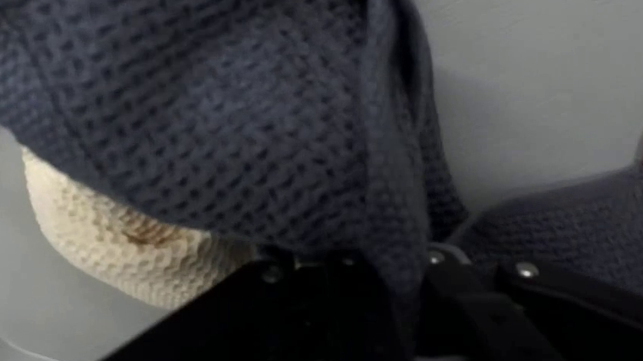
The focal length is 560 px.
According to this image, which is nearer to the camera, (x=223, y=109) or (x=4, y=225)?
(x=223, y=109)

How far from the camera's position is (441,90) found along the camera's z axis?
0.730 ft

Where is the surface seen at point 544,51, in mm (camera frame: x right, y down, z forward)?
(84, -49, 223)

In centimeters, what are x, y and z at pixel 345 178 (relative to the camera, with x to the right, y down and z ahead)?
(0.5, 0.0, 12.7)

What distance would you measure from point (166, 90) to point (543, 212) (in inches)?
5.80

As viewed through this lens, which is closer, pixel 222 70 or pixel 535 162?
pixel 222 70

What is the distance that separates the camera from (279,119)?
0.124m

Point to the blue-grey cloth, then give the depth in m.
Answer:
[223,88], 0.123 m

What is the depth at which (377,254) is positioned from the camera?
12.6 centimetres

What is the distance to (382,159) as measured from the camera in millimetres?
126

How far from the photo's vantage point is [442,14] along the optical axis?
0.706ft

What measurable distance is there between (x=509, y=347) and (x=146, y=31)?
0.091 m

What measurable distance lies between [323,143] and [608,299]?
0.212ft

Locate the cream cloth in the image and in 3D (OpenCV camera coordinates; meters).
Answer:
(108,234), at (-0.071, 0.018, 0.180)

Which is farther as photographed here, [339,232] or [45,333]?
[45,333]

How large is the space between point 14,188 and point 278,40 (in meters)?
0.148

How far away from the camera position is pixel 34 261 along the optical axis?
0.224 metres

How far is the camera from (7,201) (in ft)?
0.708

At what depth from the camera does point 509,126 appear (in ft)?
0.751
